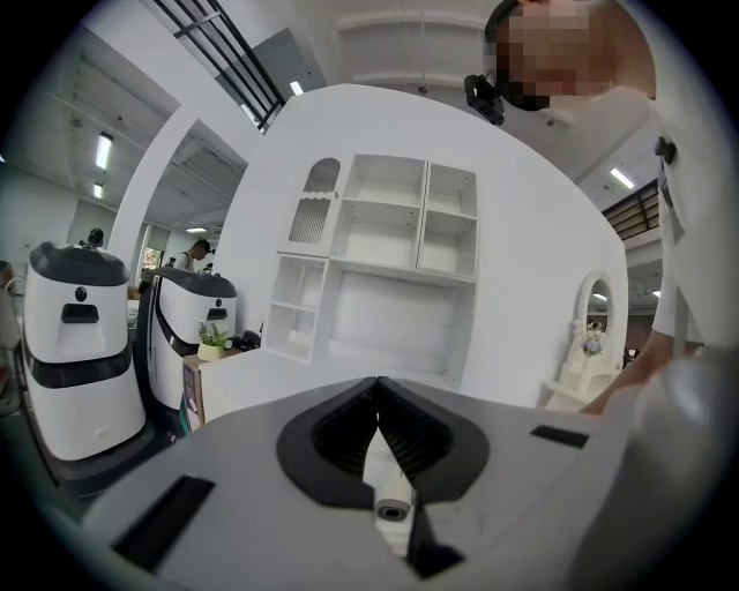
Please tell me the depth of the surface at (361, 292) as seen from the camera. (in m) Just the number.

1.059

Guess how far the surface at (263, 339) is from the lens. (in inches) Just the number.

31.2

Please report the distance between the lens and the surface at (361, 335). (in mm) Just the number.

1033

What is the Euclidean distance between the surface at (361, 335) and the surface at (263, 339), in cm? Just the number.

54.7

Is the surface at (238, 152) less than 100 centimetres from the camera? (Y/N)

N

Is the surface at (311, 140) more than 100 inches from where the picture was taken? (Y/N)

N

